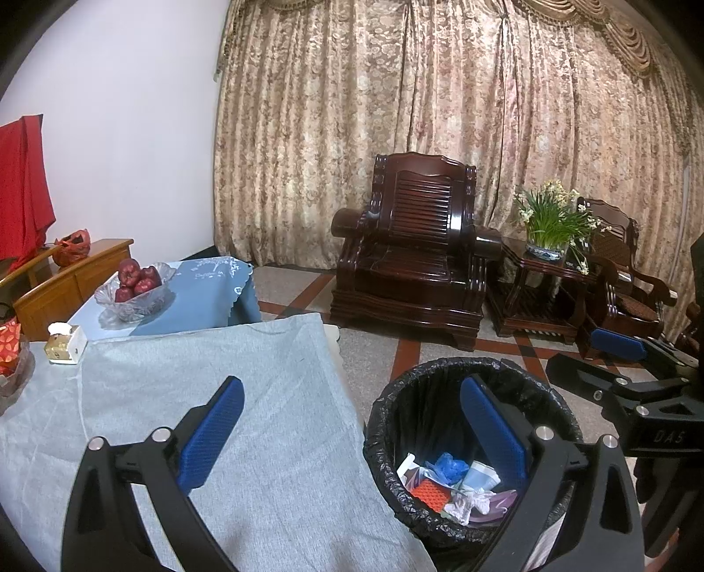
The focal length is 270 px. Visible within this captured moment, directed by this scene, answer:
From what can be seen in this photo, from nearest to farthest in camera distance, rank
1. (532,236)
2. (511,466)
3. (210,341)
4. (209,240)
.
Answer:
(511,466)
(210,341)
(532,236)
(209,240)

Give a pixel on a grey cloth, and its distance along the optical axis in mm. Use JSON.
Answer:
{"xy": [176, 374], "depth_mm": 403}

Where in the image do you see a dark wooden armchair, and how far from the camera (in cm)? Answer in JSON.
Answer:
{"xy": [409, 247], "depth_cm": 173.8}

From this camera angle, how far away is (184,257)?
1.998 meters

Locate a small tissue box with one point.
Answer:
[66, 343]

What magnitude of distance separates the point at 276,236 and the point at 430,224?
130.5 centimetres

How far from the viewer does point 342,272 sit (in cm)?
136.2

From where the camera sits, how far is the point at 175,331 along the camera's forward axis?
0.534m

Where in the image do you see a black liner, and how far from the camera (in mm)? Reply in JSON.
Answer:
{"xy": [445, 374], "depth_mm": 433}

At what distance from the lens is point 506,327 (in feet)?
4.606

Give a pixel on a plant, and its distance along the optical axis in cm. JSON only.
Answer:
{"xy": [550, 229], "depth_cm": 116.8}

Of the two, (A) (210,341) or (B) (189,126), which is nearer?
(A) (210,341)

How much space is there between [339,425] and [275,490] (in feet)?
0.402

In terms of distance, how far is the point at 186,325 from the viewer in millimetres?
558

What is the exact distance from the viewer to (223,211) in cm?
224.1

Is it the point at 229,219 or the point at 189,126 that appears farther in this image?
the point at 229,219

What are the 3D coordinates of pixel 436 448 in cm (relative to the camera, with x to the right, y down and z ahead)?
(17.5, 30.8, 47.7)

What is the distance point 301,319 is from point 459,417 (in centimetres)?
37.1

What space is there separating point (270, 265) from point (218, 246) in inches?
24.22

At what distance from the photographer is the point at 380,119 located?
162.8 centimetres

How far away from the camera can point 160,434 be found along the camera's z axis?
62mm

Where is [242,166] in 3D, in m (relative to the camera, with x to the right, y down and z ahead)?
(-0.961, -1.172, 2.023)
